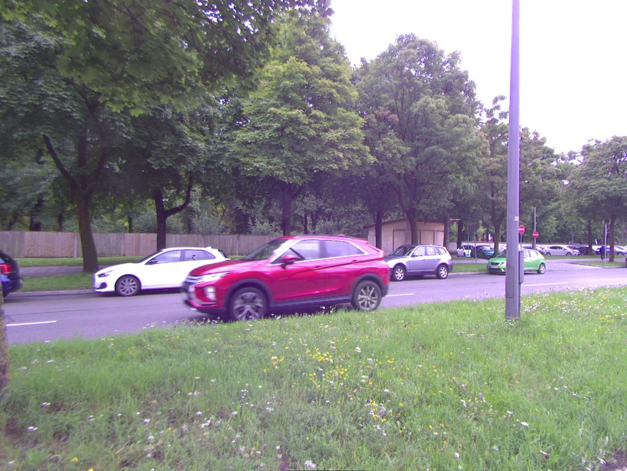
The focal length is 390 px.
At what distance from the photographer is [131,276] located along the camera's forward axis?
39.6 ft

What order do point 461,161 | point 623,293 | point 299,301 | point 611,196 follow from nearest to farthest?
point 299,301 < point 623,293 < point 461,161 < point 611,196

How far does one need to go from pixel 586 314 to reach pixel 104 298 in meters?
11.2

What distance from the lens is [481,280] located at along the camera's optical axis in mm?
15241

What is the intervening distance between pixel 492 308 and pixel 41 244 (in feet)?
104

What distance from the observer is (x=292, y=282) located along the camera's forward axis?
745 cm

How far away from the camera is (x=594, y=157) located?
3385 centimetres

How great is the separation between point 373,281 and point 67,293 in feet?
32.4

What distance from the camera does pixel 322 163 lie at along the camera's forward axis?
618 inches

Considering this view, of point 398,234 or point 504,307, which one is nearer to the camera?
point 504,307

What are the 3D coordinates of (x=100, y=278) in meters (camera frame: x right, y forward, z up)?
(-6.37, 11.84, -1.23)

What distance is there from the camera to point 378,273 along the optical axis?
27.6 feet

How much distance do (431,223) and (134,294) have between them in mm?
33007

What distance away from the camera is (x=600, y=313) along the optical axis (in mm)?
6464

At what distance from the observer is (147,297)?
10635mm

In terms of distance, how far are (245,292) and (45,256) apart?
837 inches

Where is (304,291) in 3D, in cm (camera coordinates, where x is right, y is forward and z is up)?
(-18, 766, -108)

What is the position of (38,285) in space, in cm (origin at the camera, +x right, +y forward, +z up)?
(-878, 1278, -154)

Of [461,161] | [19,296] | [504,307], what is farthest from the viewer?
[461,161]

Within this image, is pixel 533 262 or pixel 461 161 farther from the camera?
pixel 533 262

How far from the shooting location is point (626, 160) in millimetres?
31544

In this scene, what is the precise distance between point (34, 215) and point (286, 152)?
24.9 metres

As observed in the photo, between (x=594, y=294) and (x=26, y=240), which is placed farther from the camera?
(x=26, y=240)
